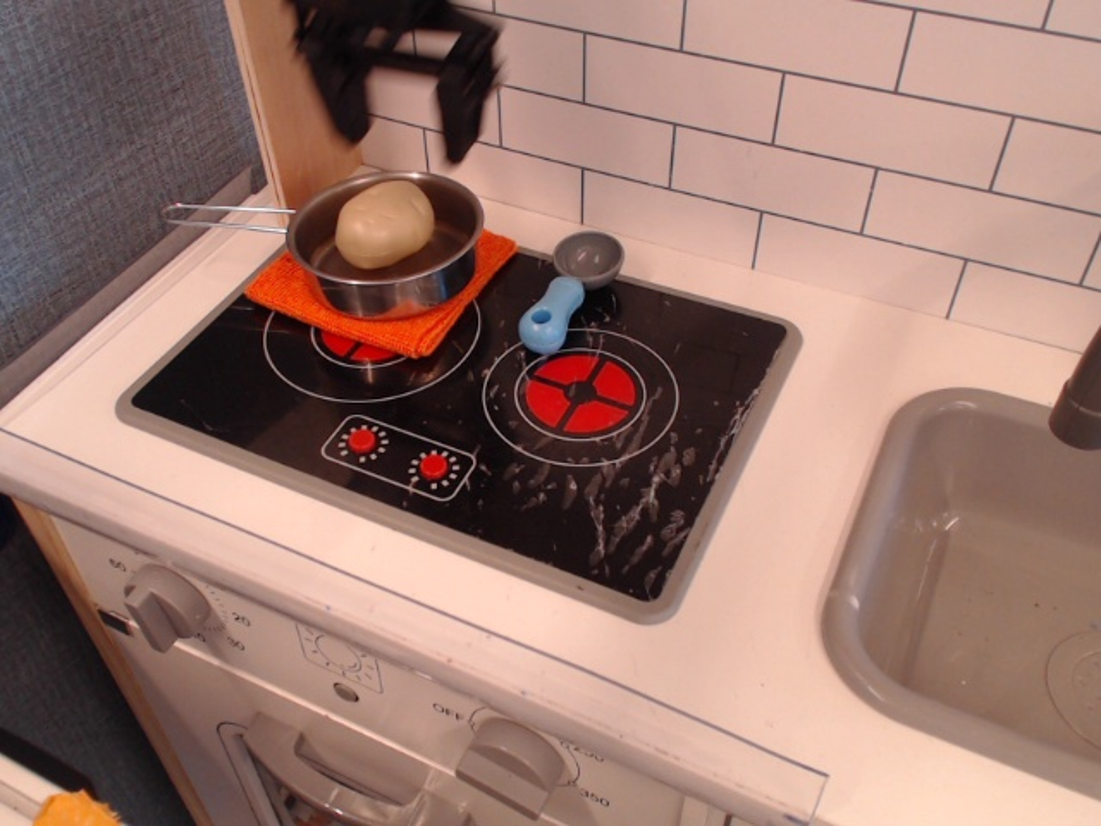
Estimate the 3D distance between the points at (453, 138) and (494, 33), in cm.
5.3
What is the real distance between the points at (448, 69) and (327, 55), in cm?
6.1
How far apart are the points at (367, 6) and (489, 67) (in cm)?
5.8
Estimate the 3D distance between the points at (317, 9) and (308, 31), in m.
0.02
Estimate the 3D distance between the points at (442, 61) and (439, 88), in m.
0.02
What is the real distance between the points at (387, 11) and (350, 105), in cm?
6.5
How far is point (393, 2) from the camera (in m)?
0.45
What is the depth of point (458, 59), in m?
0.46
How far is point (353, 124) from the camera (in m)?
0.51
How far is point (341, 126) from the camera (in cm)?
50.4
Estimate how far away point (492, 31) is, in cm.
45.4
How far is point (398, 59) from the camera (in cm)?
47.6
